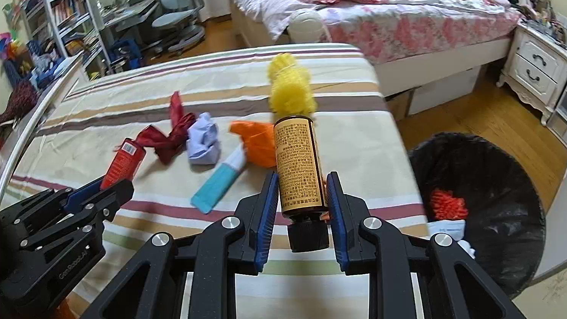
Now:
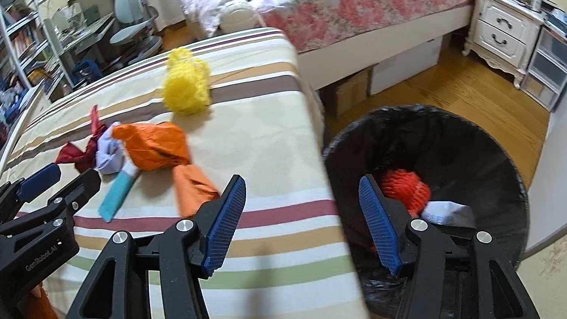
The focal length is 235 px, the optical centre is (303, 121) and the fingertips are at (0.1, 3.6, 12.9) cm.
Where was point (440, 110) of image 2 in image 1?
[486, 141]
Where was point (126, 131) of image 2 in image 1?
[249, 128]
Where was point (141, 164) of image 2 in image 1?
[261, 161]
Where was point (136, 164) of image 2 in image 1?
[251, 159]
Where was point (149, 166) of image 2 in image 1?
[269, 164]
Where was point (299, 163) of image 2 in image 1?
[398, 173]
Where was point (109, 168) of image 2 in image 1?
[206, 159]
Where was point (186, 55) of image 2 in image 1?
[293, 62]
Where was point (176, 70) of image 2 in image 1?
[285, 75]
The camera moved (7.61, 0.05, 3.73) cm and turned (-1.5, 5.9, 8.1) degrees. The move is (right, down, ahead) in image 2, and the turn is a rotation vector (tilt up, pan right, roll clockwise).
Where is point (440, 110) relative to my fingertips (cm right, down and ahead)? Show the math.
In image 1: (486, 141)
Lens distortion: too large to triangulate
Estimated depth ~ 28.6 cm
Right of the camera ~ 19.1 cm
Down from the camera ~ -1.5 cm
From the fingertips = (right, down, depth) - fingertips = (19.1, -1.5, 28.6) - (0.1, 3.6, 12.9) = (19.0, -5.1, 15.7) cm
Would the fingertips close on that exact spot? no
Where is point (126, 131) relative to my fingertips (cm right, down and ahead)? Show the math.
In image 1: (249, 128)
Lens distortion: too large to triangulate
Estimated depth ~ 14.3 cm
Right of the camera ~ -13.7 cm
Down from the camera ~ 0.8 cm
From the fingertips = (right, down, depth) - fingertips = (-13.7, 0.8, 14.3) - (0.1, 3.6, 12.9) = (-13.8, -2.8, 1.4) cm
Would the fingertips close on that exact spot? no
